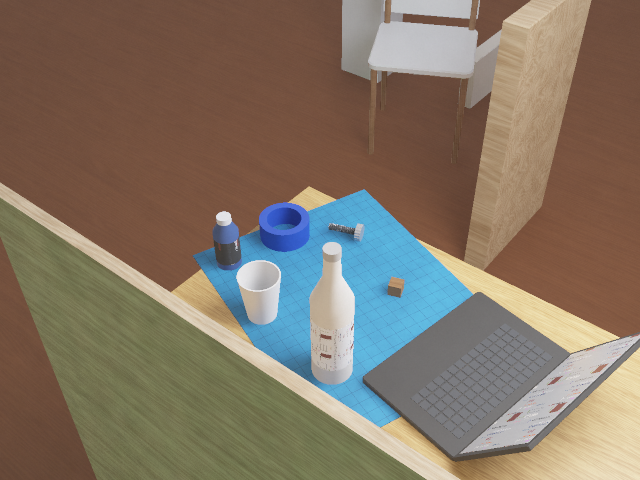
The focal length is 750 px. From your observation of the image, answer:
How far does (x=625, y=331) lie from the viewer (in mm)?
2614

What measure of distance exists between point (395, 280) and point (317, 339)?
0.29 metres

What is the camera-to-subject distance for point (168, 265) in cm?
288.8

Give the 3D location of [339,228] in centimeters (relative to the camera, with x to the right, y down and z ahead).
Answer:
(4.3, -2.5, 164.0)

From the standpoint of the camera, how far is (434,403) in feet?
4.29

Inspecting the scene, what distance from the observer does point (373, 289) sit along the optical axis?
1.53 m

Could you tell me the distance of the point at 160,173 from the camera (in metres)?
3.33

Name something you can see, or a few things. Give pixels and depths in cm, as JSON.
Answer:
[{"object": "block", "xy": [395, 287], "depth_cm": 149.8}, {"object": "bottle", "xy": [332, 321], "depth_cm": 124.0}]

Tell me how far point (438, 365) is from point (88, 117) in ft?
9.21

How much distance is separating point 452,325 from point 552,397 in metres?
0.29

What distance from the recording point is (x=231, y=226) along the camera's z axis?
1.52 meters

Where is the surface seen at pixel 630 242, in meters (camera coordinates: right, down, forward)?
(1.230, 0.010, 2.957)

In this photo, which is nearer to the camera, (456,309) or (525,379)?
(525,379)

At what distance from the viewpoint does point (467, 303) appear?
1484mm

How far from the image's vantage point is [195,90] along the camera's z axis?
3.86 m

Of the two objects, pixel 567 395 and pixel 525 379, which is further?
pixel 525 379

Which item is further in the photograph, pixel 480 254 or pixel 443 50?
pixel 443 50

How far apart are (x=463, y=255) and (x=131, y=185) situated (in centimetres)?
146.1
